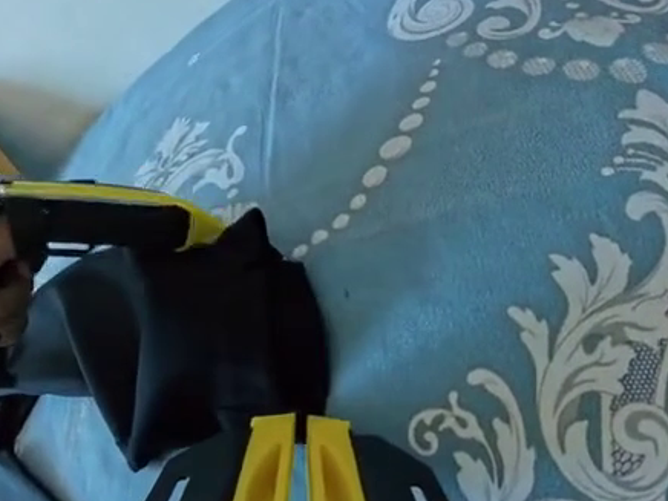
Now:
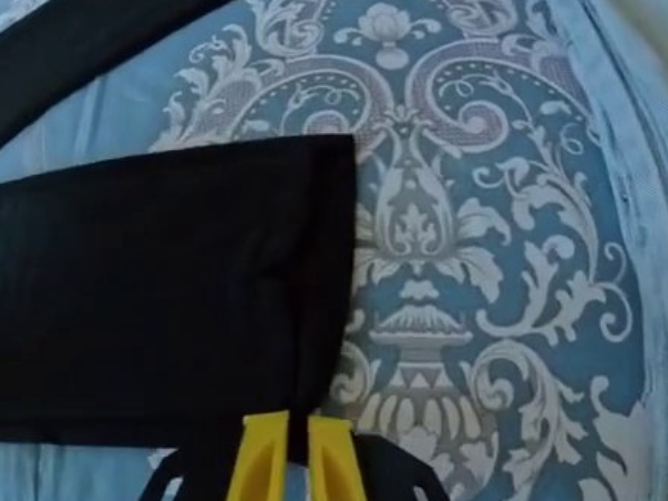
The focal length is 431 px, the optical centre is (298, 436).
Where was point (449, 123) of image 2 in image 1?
out of view
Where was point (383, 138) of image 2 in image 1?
out of view
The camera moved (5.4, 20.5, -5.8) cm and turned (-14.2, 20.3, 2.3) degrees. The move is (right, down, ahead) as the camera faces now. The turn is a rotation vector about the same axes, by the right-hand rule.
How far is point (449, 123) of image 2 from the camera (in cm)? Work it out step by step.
Same point in image 1: out of view, so can't triangulate
Depth ≈ 16.9 cm
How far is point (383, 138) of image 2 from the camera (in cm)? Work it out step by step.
Same point in image 1: out of view, so can't triangulate
Depth ≈ 17.9 cm
